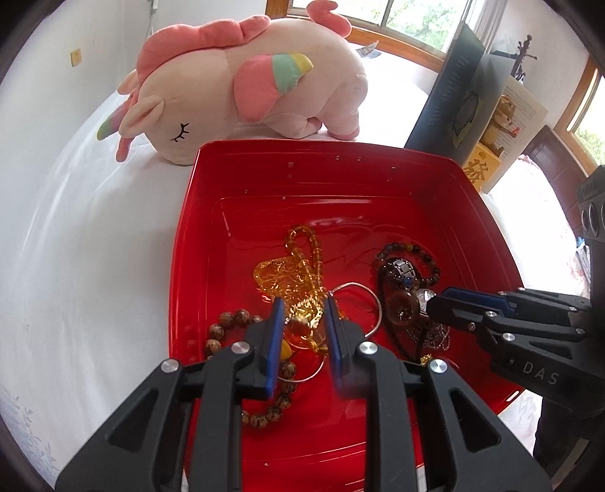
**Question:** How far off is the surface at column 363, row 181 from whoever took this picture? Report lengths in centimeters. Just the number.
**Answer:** 21.8

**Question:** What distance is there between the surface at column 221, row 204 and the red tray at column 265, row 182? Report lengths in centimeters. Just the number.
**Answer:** 4.6

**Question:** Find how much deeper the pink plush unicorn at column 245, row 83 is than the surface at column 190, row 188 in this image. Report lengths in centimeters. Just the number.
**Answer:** 2.5

